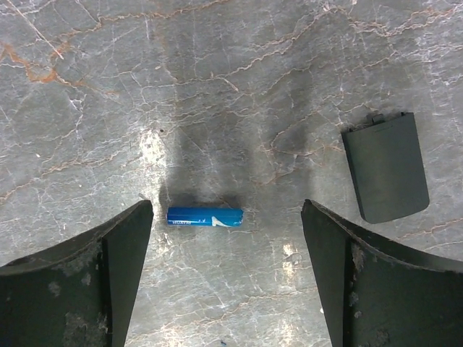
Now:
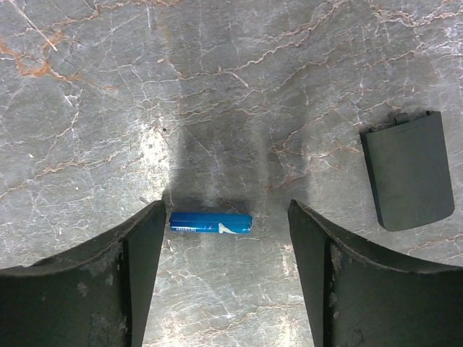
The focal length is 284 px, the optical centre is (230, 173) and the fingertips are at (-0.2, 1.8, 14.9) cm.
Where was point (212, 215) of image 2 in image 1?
[206, 210]
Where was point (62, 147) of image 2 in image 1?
[67, 147]
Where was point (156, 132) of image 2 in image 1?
[154, 133]
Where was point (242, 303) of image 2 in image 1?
[235, 294]
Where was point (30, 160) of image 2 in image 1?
[37, 160]
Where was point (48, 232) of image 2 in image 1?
[53, 227]
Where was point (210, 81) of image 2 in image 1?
[204, 86]
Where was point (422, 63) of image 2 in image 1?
[396, 69]
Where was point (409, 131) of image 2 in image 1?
[385, 131]
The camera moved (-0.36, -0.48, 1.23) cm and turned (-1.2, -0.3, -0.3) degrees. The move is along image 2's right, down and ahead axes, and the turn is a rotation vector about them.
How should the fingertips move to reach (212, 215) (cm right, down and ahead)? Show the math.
Match in image 1: (206, 210)
Lens distortion: small
With the camera's turn undone = (206, 210) rotated by (1.2, 0.3, 0.3) degrees = (207, 204)
Disparity in y = 204 − 215 = -11 px
Pixels from centre = 204 − 173 = 31 px
Depth = (focal length × move down − pixels from centre × move ahead) ÷ disparity = (284 × (-0.48) − 31 × 1.23) ÷ (-11) = (-136.32 − 38.13) ÷ (-11) = -174.45 ÷ (-11) = 15.9 cm
Right of the camera = (x − centre x) × depth ÷ focal length = (212 − 230) × 15.9 ÷ 284 = -1.0 cm
Down from the camera = (y − centre y) × depth ÷ focal length = (215 − 173) × 15.9 ÷ 284 = 2.4 cm
From the fingertips = (right, down, depth) − fingertips = (-1.0, 2.4, 15.9) − (-0.2, 1.8, 14.9) = (-0.8, 0.6, 1.0) cm
Between the fingers? maybe
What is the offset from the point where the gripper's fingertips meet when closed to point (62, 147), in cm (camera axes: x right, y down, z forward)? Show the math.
Match in image 1: (67, 147)
Lens distortion: small
With the camera's turn undone = (67, 147) rotated by (1.2, 0.3, 0.3) degrees = (69, 140)
Disparity in x = 69 − 62 = 7 px, too small to triangulate
Depth ≈ 14.9 cm
Right of the camera = (x − centre x) × depth ÷ focal length = (62 − 230) × 14.9 ÷ 284 = -8.8 cm
Down from the camera = (y − centre y) × depth ÷ focal length = (147 − 173) × 14.9 ÷ 284 = -1.4 cm
From the fingertips = (right, down, depth) − fingertips = (-8.8, -1.4, 14.9) − (-0.2, 1.8, 14.9) = (-8.6, -3.2, 0.0) cm
Between the fingers? no
